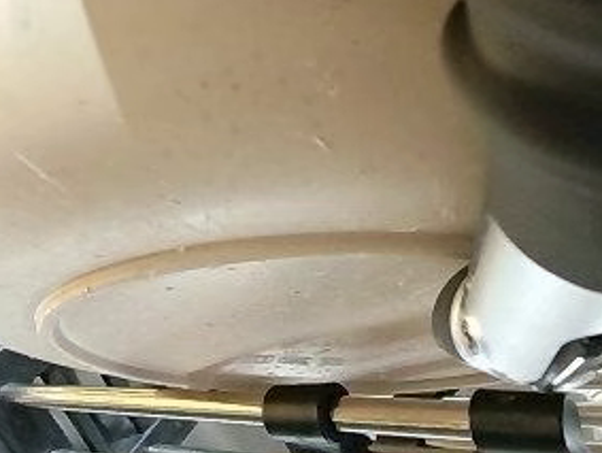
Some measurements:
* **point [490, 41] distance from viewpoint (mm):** 64
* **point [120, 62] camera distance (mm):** 84
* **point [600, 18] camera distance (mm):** 54
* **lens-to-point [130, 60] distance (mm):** 83
